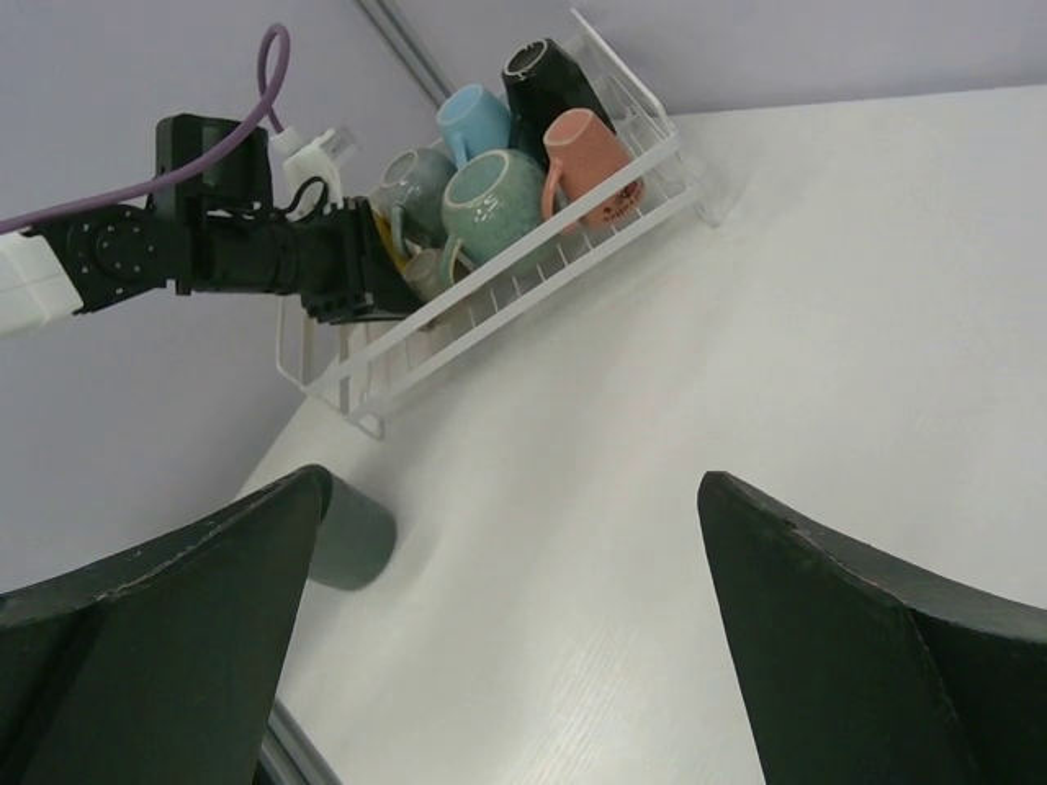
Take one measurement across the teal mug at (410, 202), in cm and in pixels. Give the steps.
Physical size ≈ 11.5 cm
Edge pixels: (402, 257), (419, 149)
Apparent size = √((419 - 402)² + (257 - 149)²) = 109 px
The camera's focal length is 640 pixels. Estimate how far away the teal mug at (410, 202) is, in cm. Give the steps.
Depth = focal length × physical size / apparent size = 640 × 11.5 / 109 = 67.5 cm
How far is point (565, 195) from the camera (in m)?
0.563
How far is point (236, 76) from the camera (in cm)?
71.6
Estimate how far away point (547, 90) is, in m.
0.590
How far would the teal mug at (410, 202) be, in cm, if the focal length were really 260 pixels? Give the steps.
Depth = focal length × physical size / apparent size = 260 × 11.5 / 109 = 27.4 cm
